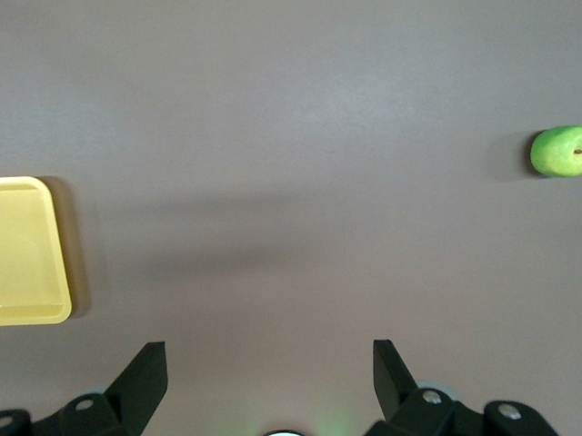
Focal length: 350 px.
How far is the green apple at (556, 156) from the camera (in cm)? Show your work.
True size ≈ 7.3 cm
Opposite edges: (556, 127), (556, 175)
Apparent size = 175 - 127 = 48 px
Depth = focal length × true size / apparent size = 350 × 7.3 / 48 = 53.2 cm
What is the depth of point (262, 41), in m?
0.55
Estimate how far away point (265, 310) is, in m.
0.64
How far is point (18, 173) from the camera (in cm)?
59.5
